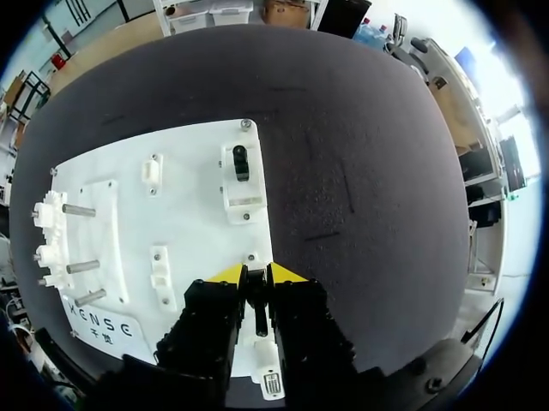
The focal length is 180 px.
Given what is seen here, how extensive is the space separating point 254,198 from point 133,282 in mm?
136

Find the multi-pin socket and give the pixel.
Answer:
(270, 382)

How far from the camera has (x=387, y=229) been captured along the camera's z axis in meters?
0.163

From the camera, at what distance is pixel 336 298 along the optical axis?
0.147 m

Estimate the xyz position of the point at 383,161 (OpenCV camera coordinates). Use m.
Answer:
(0.138, -0.045, 0.175)

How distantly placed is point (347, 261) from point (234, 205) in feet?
0.386

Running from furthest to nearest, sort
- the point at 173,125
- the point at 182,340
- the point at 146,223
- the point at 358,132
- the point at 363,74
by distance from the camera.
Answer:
1. the point at 363,74
2. the point at 358,132
3. the point at 173,125
4. the point at 146,223
5. the point at 182,340

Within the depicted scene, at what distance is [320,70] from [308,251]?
22.3 cm

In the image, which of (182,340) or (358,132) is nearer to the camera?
(182,340)

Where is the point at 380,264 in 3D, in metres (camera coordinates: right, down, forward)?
(0.124, 0.069, 0.157)

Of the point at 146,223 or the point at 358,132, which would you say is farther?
the point at 358,132

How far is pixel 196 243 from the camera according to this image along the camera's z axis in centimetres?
13.4

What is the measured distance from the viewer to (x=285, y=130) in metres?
0.165

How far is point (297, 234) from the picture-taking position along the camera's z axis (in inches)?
5.98

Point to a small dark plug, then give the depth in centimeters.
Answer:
[256, 303], 8.9 centimeters

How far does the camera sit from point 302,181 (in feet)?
0.523

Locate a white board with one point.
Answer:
[198,223]

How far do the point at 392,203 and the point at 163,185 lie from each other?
0.766ft

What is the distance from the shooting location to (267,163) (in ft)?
0.519

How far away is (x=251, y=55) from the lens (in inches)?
7.08
